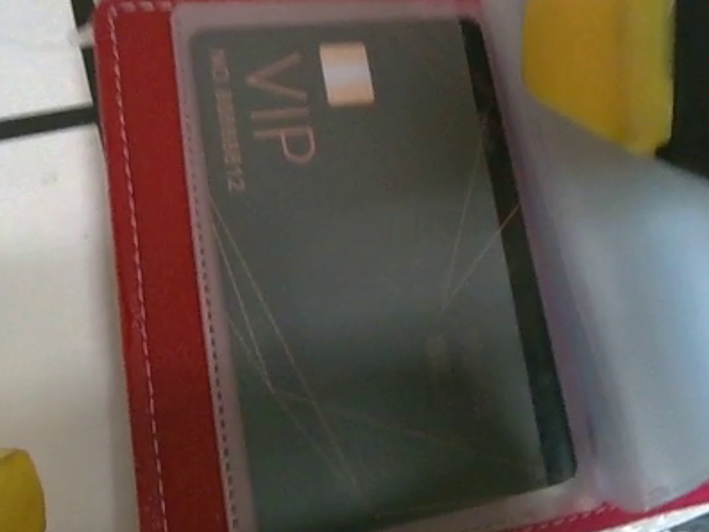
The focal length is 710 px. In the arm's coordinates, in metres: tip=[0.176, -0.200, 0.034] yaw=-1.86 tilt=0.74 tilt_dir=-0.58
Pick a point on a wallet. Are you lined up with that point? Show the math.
Wallet: at (441, 334)
Where the gripper would land if lowered straight down: (356, 475)
Error right in the image ≈ 0.013 m
Error up in the image ≈ 0.022 m
Image right, in the arm's axes = (cos(yaw), sin(yaw)) = (cos(-1.86), sin(-1.86)) = (-0.285, -0.958)
Image up, in the arm's axes = (-sin(yaw), cos(yaw)) = (0.958, -0.285)
Move = error right · image right + error up · image up = 0.013 · (-0.285, -0.958) + 0.022 · (0.958, -0.285) = (0.017, -0.019) m
New position = tip + move = (0.176, -0.200) + (0.017, -0.019) = (0.193, -0.219) m
Distance to move = √(0.017² + (-0.019)²) = 0.025 m
Lined up (within 0.02 m)? 0.025 ≥ 0.02, so no
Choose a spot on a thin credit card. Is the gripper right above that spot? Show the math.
Thin credit card: at (392, 364)
Where the gripper would land if lowered straight down: (356, 475)
Error right in the image ≈ 0.005 m
Error up in the image ≈ 0.017 m
Image right, in the arm's axes = (cos(yaw), sin(yaw)) = (cos(-1.86), sin(-1.86)) = (-0.285, -0.958)
Image up, in the arm's axes = (-sin(yaw), cos(yaw)) = (0.958, -0.285)
Move = error right · image right + error up · image up = 0.005 · (-0.285, -0.958) + 0.017 · (0.958, -0.285) = (0.015, -0.010) m
New position = tip + move = (0.176, -0.200) + (0.015, -0.010) = (0.191, -0.210) m
Distance to move = √(0.015² + (-0.010)²) = 0.018 m
Lined up (within 0.02 m)? 0.018 < 0.02, so yes
